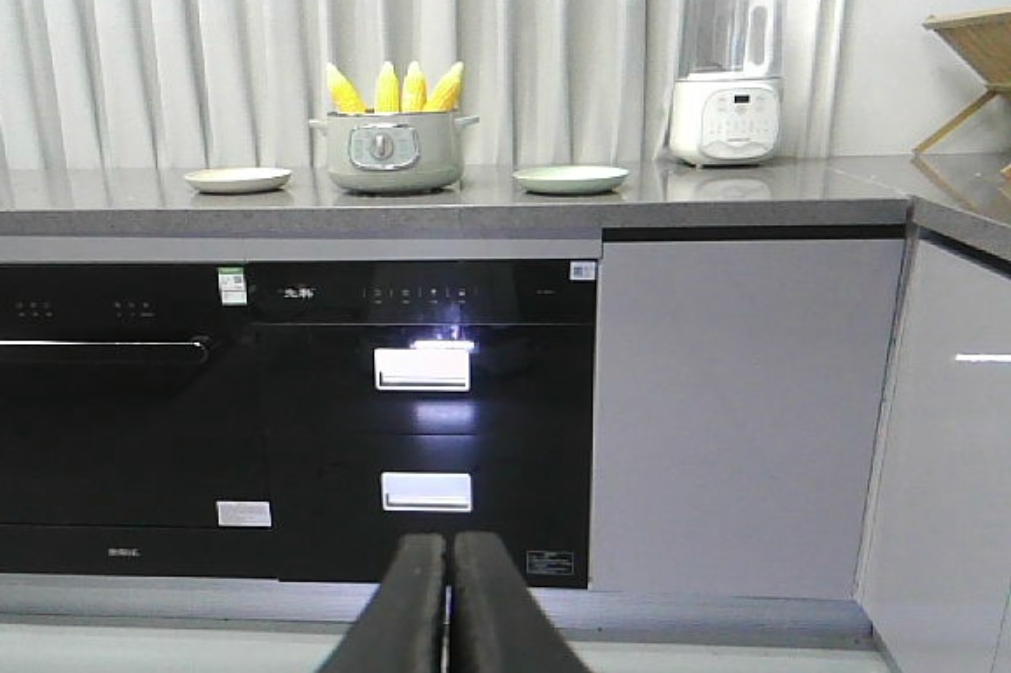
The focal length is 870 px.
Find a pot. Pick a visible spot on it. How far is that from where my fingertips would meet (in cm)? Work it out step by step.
Where the fingertips would meet: pixel (449, 599), depth ≈ 12.0 cm
Pot: pixel (403, 151), depth ≈ 143.9 cm
Ahead = object depth - fingertip depth = 143.9 - 12.0 = 131.9 cm
Right of the fingertips ≈ -7.5 cm
Down from the fingertips ≈ -41.4 cm
Distance = √(ahead² + right² + down²) = √(131.9² + (-7.5)² + (-41.4)²) = 138.4 cm
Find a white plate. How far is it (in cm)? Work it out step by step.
Position in the image: (569, 177)
Opposite edges: (515, 180), (623, 180)
Size in the image = 623 - 515 = 108 px
True size ≈ 17.8 cm
Distance from the camera = focal length · true size / size in the image = 870 · 17.8 / 108 = 143.4 cm
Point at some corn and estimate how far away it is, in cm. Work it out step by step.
Position in the image: (445, 95)
Opposite edges: (437, 110), (463, 67)
Size in the image = √((463 - 437)² + (110 - 67)²) = 50 px
True size ≈ 8.9 cm
Distance from the camera = focal length · true size / size in the image = 870 · 8.9 / 50 = 154.9 cm
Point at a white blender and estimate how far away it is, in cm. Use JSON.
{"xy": [725, 119], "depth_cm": 168.2}
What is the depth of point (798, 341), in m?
1.402
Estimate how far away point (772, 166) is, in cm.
173.5
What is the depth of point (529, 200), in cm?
140.0
